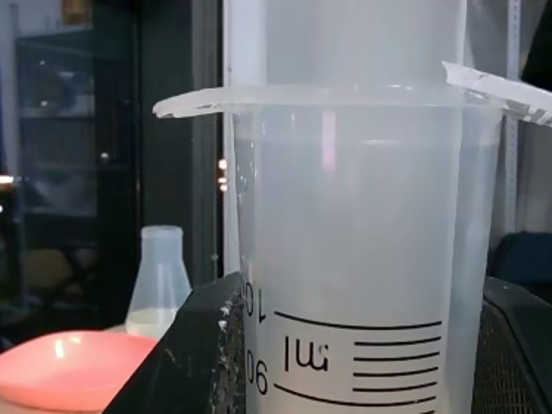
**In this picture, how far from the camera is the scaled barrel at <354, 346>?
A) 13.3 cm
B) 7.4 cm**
B)

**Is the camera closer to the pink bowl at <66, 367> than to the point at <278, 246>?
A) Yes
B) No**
B)

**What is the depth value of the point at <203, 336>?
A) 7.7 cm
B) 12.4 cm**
A)

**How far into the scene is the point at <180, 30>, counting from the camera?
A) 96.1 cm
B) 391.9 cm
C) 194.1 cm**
A)

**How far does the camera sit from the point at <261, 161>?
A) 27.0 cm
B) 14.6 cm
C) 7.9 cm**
C)

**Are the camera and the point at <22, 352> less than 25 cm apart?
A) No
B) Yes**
A)

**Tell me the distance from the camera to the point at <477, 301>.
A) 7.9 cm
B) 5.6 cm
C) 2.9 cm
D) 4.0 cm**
A)

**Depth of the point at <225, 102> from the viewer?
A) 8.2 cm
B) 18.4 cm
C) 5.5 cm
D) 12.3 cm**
A)

